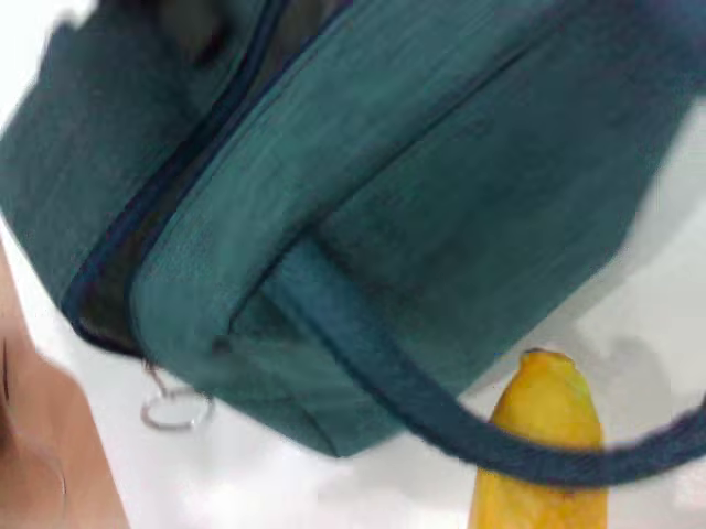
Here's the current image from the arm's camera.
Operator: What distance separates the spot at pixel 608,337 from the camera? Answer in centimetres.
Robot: 31.4 centimetres
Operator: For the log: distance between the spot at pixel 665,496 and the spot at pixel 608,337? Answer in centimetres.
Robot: 7.6 centimetres
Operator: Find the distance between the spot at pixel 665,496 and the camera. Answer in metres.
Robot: 0.308 metres
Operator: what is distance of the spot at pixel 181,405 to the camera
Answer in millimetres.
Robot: 400 millimetres
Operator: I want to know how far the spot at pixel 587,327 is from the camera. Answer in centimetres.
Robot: 31.9 centimetres
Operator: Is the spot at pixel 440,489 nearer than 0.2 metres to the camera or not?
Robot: no
